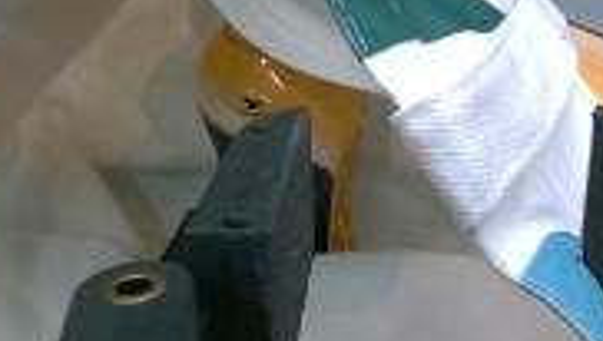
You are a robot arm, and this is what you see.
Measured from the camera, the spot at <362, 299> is 24.8 cm away.
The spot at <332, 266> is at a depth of 25.7 cm.
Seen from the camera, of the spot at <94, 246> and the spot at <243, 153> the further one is the spot at <94, 246>.
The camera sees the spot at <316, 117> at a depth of 22.9 cm.
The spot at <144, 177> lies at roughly 34.2 cm from the camera.
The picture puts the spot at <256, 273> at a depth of 7.5 cm.
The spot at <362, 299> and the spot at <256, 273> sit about 17.7 cm from each other.
